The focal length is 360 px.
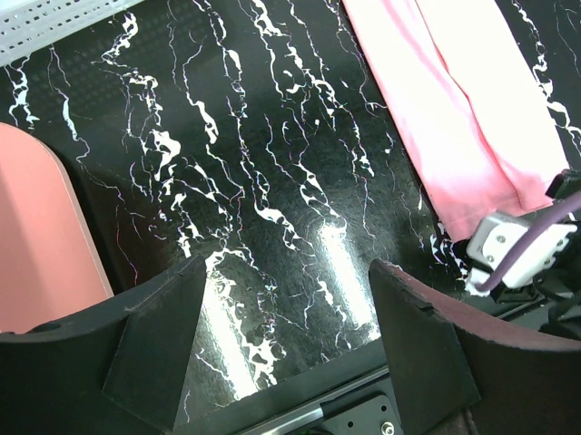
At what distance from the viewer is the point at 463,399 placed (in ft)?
0.230

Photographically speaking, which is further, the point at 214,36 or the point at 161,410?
the point at 214,36

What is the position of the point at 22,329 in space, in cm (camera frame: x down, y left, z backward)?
(10.5, 25.9, -33.6)

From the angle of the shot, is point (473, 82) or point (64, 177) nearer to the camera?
point (64, 177)

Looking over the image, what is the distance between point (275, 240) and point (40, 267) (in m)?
0.236

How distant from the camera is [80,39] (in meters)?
0.399

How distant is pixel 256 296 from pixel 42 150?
26.7 centimetres

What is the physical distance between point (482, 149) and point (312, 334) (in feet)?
0.975

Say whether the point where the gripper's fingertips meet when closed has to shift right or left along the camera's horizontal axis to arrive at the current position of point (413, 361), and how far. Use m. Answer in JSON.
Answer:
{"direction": "right", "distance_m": 0.036}

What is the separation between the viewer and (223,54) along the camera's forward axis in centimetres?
41.3

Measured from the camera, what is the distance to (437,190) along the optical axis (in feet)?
1.355

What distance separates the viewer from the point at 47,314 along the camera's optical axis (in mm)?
340

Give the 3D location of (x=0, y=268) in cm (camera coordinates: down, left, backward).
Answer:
(4.7, 28.3, -34.0)

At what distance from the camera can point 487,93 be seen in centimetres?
42.8

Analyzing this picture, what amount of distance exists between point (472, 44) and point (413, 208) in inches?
8.67

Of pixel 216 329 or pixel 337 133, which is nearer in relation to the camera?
pixel 216 329

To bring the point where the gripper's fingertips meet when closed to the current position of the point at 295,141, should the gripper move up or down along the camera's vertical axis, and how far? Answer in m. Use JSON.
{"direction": "up", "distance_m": 0.111}

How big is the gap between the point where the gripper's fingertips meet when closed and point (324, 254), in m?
0.256

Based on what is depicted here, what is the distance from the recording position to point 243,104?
41.0 cm

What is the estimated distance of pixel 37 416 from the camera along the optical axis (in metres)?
0.056

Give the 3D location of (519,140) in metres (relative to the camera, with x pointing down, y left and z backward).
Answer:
(-0.098, -0.276, -0.424)

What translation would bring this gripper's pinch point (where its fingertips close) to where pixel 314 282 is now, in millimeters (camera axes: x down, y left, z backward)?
(50, -27, -249)

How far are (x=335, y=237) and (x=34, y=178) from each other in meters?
0.319

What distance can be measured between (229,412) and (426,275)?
0.268 meters

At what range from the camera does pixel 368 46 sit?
424mm

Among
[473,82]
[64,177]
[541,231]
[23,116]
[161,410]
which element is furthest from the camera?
[473,82]

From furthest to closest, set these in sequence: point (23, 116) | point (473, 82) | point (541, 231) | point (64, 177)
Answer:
point (473, 82)
point (23, 116)
point (64, 177)
point (541, 231)
